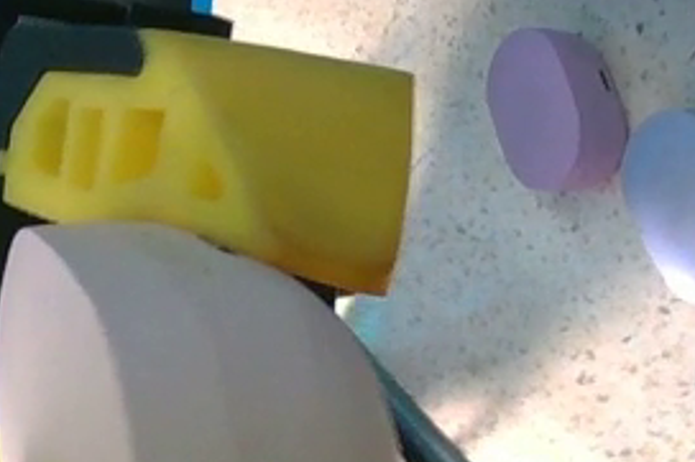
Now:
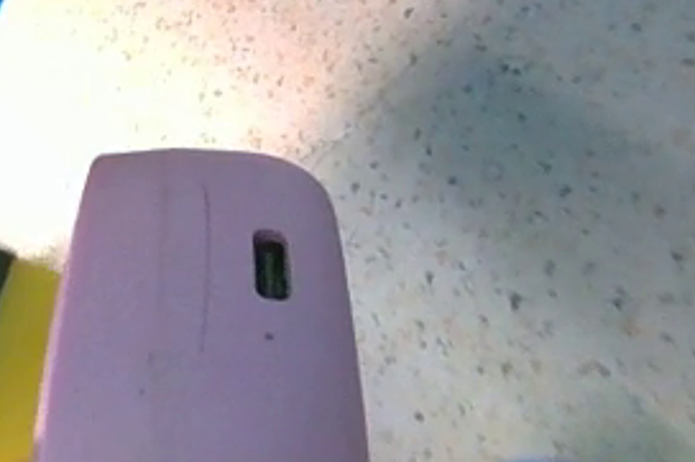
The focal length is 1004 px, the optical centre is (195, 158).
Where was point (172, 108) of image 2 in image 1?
out of view
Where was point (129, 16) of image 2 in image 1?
out of view
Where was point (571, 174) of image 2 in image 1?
out of view
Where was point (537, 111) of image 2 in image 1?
out of view
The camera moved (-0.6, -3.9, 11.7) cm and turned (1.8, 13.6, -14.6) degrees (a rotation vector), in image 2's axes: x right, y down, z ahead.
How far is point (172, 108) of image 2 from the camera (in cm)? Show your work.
In image 1: out of view, so can't triangulate
Estimated depth ≈ 38.7 cm
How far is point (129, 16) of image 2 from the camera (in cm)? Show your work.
In image 1: out of view, so can't triangulate
Estimated depth ≈ 43.5 cm
